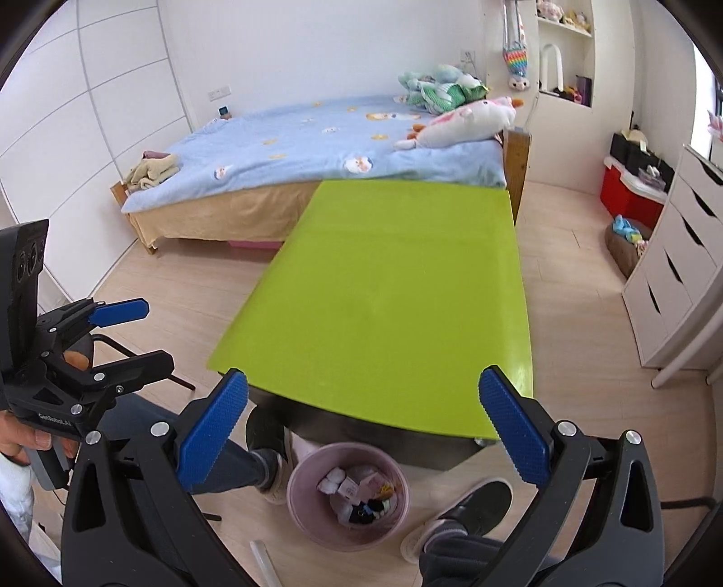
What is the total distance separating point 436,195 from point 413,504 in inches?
28.68

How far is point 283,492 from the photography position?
1.671 ft

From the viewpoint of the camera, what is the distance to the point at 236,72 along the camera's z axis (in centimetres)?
146.2

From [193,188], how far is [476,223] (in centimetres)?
101.9

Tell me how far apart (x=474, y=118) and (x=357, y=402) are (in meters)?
0.737

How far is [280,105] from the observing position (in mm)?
1644

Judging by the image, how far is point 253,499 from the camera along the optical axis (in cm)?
52.8

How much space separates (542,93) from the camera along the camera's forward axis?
0.988m

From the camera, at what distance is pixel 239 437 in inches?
25.86

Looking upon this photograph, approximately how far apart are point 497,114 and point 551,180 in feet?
3.774

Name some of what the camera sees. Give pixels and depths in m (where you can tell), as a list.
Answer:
- small white label [54,418]
- trash [357,495]: 0.490 m

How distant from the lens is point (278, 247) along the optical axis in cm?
120.1

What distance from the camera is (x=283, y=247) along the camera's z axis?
0.567 m

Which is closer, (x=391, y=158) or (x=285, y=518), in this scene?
(x=285, y=518)

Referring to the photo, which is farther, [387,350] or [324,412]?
[387,350]

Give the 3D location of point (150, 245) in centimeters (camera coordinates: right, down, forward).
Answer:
(-130.7, -29.3, 134.8)

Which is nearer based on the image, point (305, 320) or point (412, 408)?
point (412, 408)

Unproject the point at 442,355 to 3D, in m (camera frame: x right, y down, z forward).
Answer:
(0.105, 0.081, 0.345)
